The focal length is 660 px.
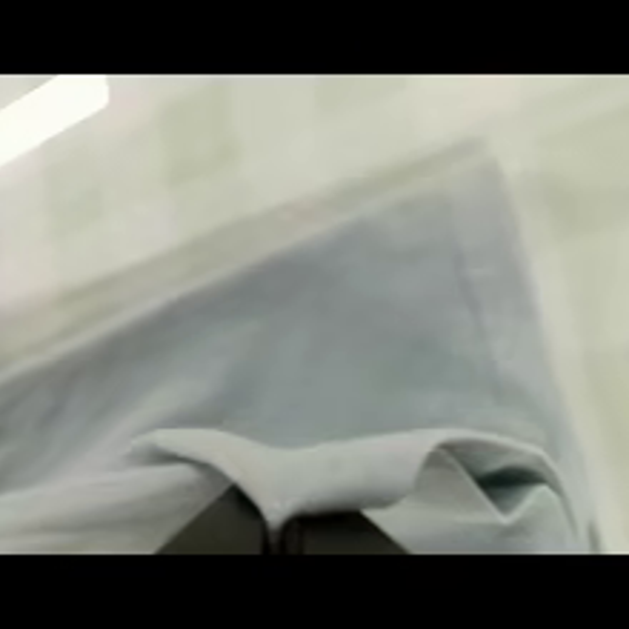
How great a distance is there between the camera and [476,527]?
9.10 inches

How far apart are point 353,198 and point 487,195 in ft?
0.174

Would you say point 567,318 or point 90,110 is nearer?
point 567,318

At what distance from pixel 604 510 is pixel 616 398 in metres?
0.039

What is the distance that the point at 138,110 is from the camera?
1.047 ft

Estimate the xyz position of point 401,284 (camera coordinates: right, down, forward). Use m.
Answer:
(0.034, -0.012, 0.263)

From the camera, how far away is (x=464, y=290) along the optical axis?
0.255 metres

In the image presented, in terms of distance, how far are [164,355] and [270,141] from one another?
4.23 inches

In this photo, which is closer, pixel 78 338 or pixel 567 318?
pixel 567 318

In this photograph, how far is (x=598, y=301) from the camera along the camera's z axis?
237mm

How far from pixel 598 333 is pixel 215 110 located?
18.8 centimetres

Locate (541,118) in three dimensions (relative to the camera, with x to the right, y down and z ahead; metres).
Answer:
(0.082, -0.071, 0.249)

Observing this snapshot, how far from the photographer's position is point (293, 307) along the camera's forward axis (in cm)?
27.9

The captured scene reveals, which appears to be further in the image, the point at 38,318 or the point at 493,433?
the point at 38,318

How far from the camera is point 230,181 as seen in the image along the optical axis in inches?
11.72

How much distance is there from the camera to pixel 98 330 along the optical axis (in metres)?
0.317

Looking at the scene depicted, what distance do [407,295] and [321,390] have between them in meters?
0.052

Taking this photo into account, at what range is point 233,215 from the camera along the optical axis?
296 millimetres

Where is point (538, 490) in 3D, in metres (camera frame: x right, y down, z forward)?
(0.079, 0.062, 0.233)

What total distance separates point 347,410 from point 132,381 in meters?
0.107

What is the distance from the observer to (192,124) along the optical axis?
1.008 ft
